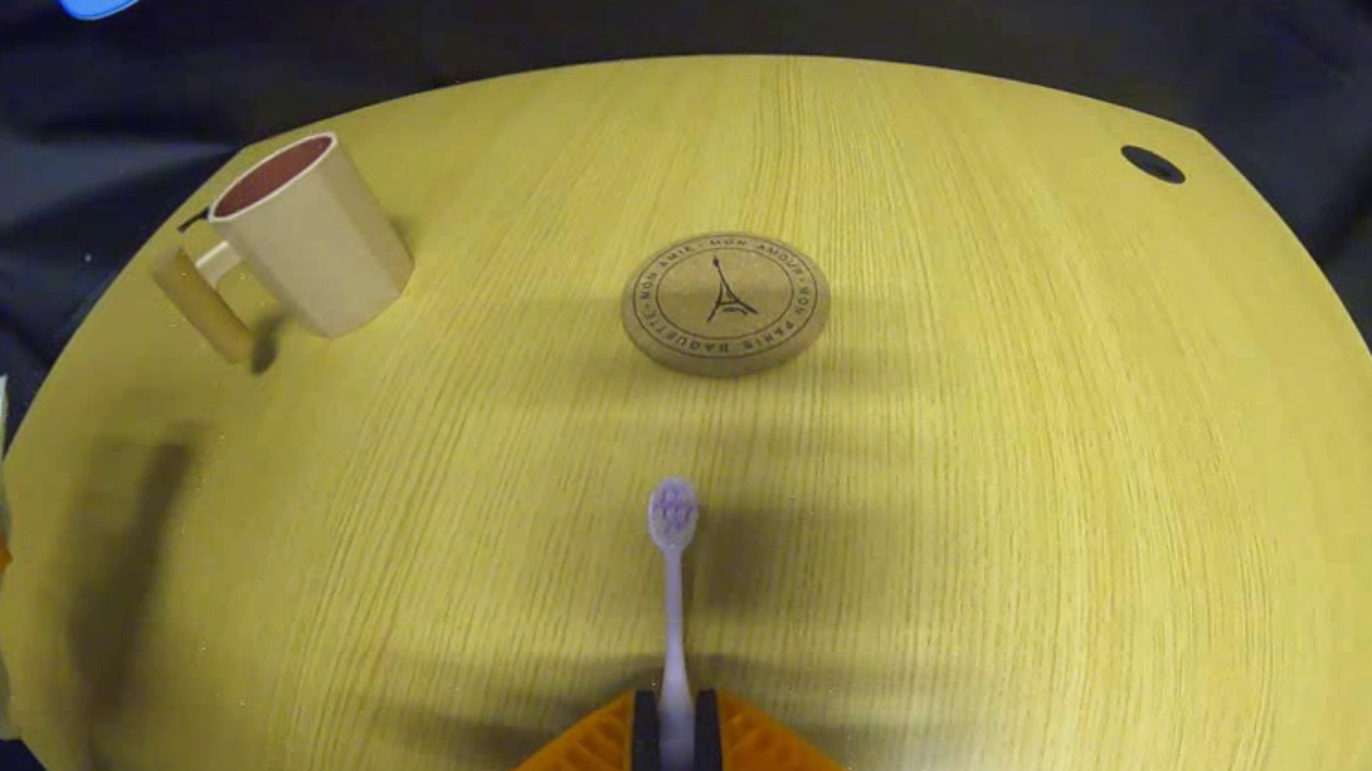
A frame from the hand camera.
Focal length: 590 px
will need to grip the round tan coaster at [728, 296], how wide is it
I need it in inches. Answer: approximately 3.5 inches
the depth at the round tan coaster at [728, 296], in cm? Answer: approximately 24.8 centimetres
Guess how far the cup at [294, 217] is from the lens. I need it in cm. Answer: approximately 21.2 centimetres
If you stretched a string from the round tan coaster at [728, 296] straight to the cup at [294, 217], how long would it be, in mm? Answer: approximately 203 millimetres
